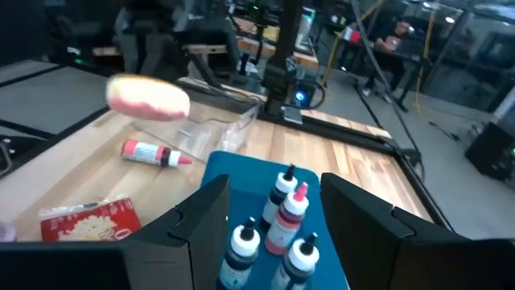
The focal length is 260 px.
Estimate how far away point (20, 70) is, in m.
2.33
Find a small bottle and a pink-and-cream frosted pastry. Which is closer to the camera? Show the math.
Small bottle: pixel (295, 270), depth ≈ 26.3 cm
Pink-and-cream frosted pastry: pixel (146, 97), depth ≈ 22.7 cm
Compare the depths: 22.7 < 26.3
Closer to the camera: pink-and-cream frosted pastry
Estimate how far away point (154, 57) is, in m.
0.27
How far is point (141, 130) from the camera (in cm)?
54.7
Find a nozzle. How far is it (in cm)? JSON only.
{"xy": [308, 246], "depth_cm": 25.9}
